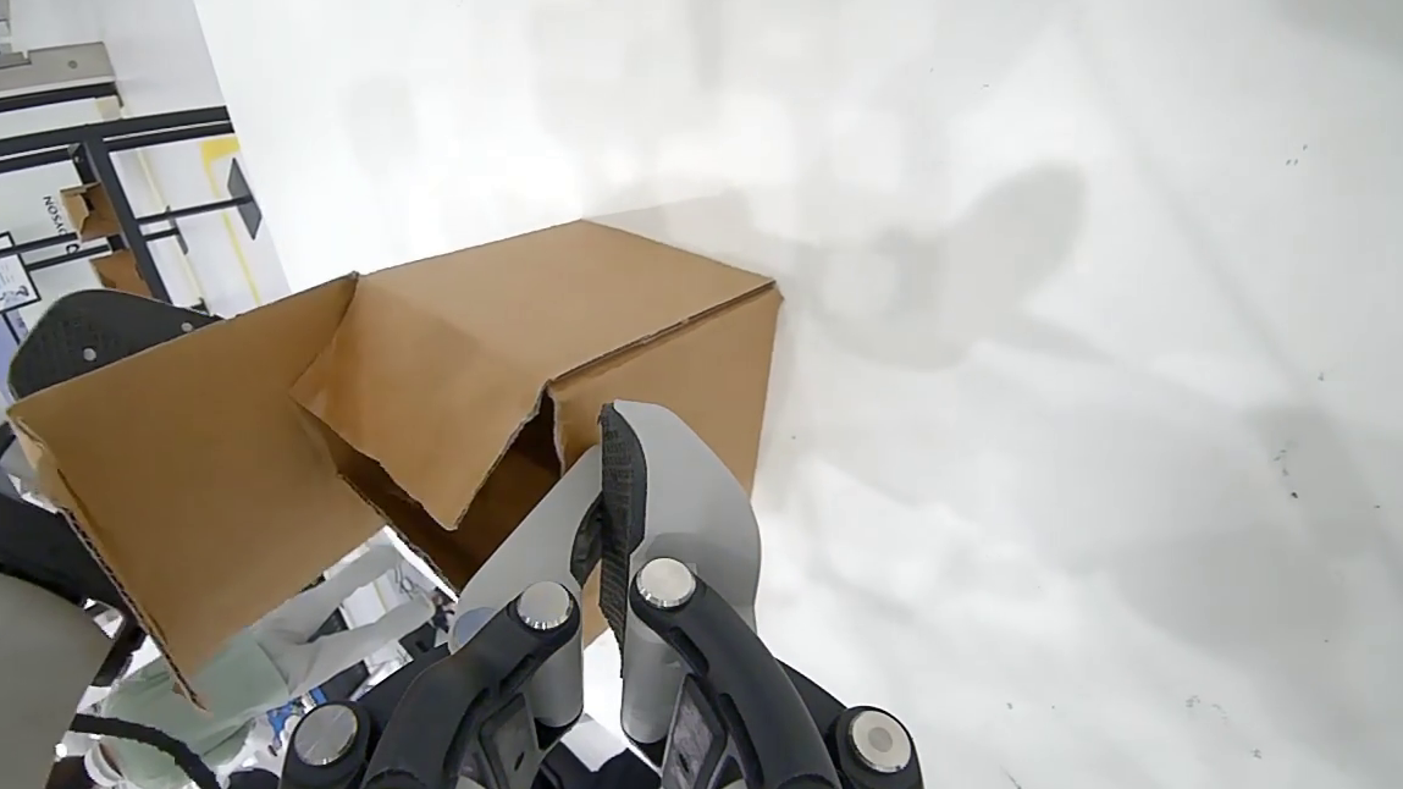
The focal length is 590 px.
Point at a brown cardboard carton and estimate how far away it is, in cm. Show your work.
Location: (220, 464)
Edges: (88, 537), (780, 303)
Apparent size = √((780 - 88)² + (537 - 303)²) = 730 px
Actual size ≈ 16.1 cm
Depth = focal length × actual size / apparent size = 590 × 16.1 / 730 = 13.0 cm
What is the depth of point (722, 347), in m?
0.145
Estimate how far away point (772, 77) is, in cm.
13.5
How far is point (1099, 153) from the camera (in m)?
0.098
